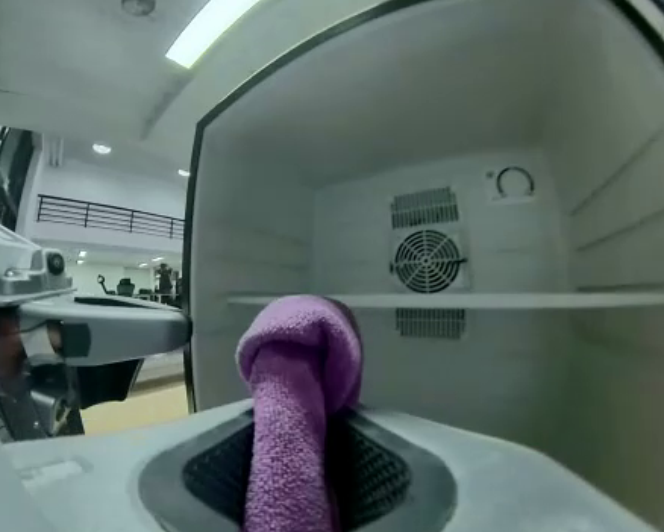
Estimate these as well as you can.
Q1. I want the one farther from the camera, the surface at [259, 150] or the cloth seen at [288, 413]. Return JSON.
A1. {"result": "surface at [259, 150]"}

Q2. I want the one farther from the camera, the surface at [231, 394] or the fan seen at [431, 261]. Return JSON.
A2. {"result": "fan seen at [431, 261]"}

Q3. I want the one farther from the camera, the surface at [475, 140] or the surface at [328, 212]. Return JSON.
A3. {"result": "surface at [328, 212]"}

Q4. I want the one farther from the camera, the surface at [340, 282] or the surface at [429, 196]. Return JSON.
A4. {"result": "surface at [340, 282]"}

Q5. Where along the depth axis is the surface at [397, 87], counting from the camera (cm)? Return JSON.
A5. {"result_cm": 18.1}

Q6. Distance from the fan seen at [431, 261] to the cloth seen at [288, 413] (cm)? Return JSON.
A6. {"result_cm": 26.5}

